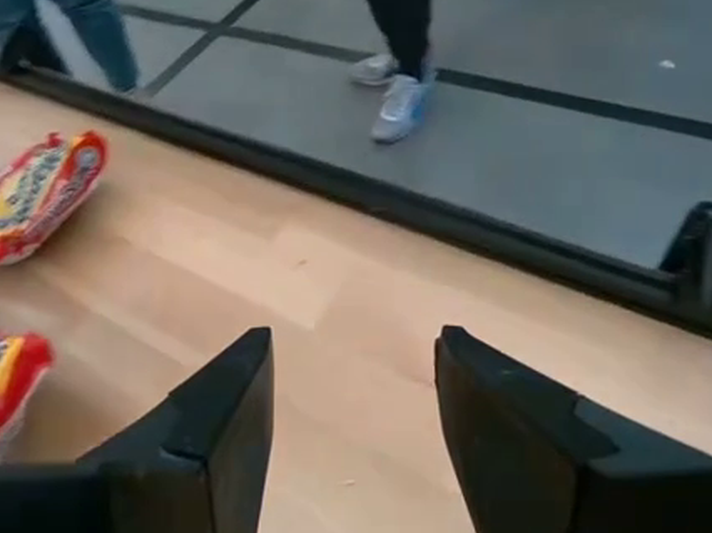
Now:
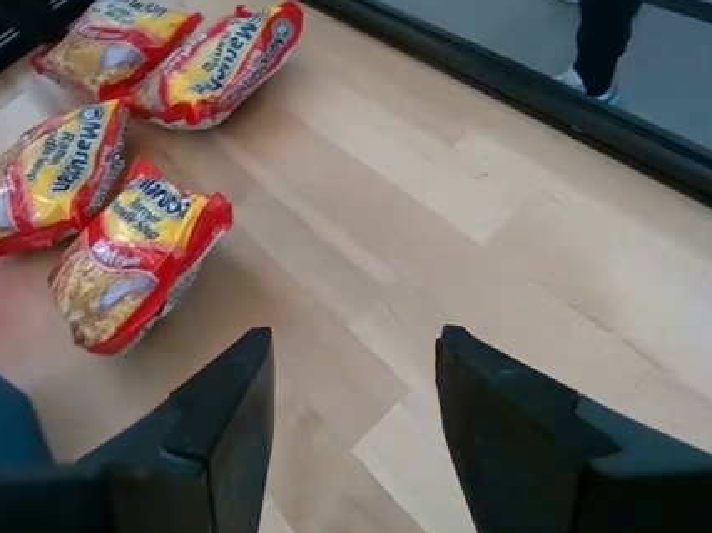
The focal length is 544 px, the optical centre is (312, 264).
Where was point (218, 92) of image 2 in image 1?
[23, 225]
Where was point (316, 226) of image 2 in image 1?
[151, 340]
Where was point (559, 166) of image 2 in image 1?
[365, 244]
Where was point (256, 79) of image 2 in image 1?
[65, 207]
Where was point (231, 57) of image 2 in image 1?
[35, 189]
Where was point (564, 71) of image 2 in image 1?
[379, 144]
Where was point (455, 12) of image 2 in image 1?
[275, 104]
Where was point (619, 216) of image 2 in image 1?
[421, 280]
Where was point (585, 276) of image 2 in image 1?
[404, 340]
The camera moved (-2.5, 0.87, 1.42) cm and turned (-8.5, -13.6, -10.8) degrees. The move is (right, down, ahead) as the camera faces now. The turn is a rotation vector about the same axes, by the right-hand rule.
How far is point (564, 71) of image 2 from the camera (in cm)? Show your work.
Match in image 1: (379, 144)
Lens distortion: small
With the camera's turn undone = (379, 144) rotated by (8.5, 13.6, 10.8) degrees = (555, 74)
Parallax in x = 555 - 564 = -9 px, too small to triangulate
Estimated depth ~ 149.2 cm
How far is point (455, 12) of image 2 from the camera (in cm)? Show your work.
Match in image 1: (275, 104)
Lens distortion: small
With the camera's turn undone = (275, 104) rotated by (8.5, 13.6, 10.8) degrees = (448, 16)
Parallax in x = 448 - 455 = -7 px, too small to triangulate
Estimated depth ~ 173.0 cm
